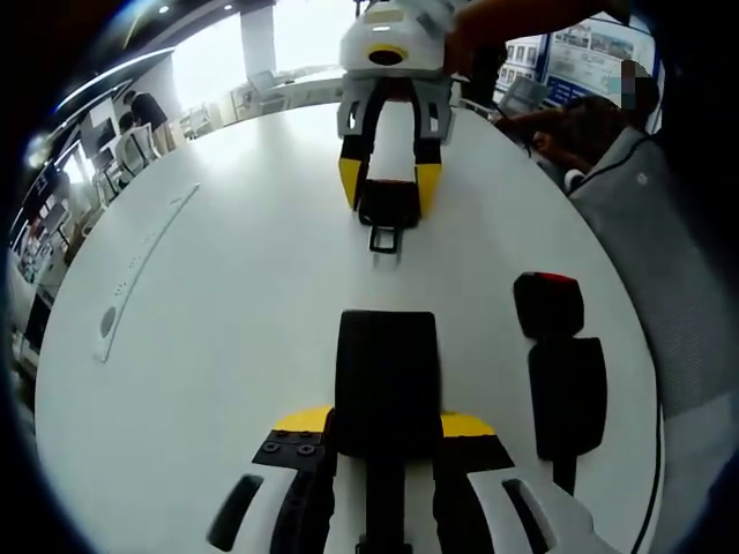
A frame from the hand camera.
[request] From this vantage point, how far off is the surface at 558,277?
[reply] 15.1 cm.
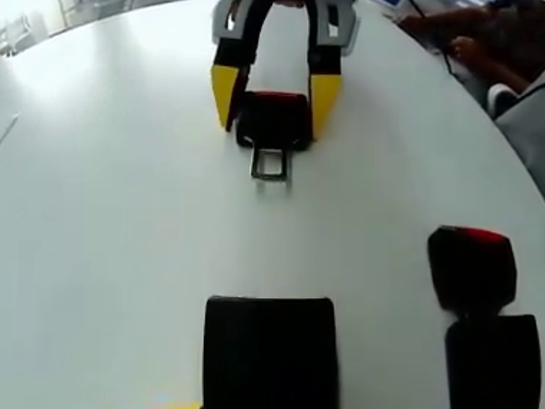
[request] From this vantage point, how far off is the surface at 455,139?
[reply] 25.9 cm.
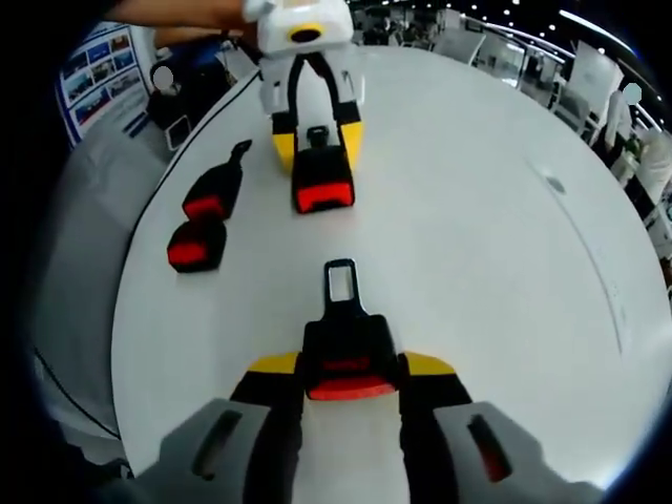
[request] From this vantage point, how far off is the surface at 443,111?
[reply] 29.6 cm.
